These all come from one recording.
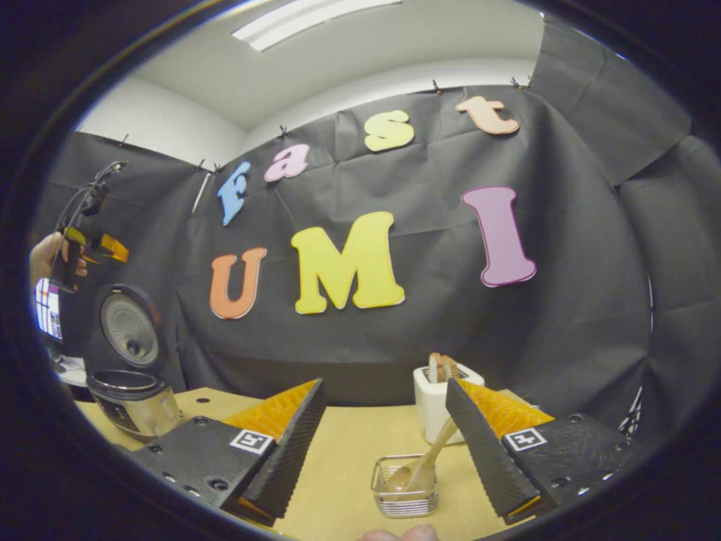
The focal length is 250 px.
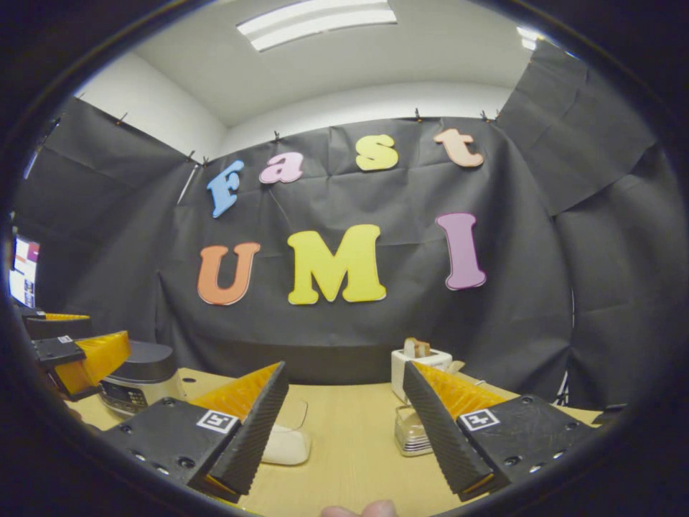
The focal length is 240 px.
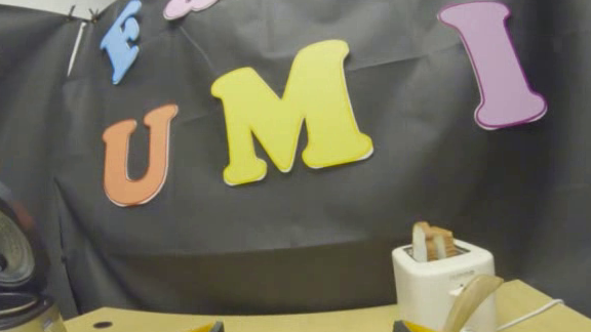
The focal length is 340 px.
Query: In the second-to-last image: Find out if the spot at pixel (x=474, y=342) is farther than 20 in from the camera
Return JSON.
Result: {"result": true}
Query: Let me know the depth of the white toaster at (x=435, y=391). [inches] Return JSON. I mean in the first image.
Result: {"result_in": 15.2}
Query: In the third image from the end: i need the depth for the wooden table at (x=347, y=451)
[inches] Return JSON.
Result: {"result_in": 15.0}
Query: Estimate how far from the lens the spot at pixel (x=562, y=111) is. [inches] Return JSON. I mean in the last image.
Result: {"result_in": 20.2}
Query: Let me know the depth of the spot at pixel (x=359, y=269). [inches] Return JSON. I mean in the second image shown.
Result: {"result_in": 32.4}
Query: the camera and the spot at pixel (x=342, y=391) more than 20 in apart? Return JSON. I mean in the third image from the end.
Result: {"result": true}
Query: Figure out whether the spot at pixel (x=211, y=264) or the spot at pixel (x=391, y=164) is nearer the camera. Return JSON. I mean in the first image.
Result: {"result": "spot at pixel (x=391, y=164)"}
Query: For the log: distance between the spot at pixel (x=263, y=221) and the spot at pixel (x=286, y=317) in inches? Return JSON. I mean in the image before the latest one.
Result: {"result_in": 19.5}
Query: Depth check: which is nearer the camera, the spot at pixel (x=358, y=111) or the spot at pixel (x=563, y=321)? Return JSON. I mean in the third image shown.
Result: {"result": "spot at pixel (x=563, y=321)"}
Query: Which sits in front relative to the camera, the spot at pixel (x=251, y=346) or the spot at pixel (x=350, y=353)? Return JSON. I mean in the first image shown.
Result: {"result": "spot at pixel (x=350, y=353)"}
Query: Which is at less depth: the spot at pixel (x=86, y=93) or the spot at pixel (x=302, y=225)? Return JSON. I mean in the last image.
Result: {"result": "spot at pixel (x=302, y=225)"}
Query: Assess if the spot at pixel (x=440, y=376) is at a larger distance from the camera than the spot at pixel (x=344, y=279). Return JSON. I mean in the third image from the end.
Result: {"result": false}
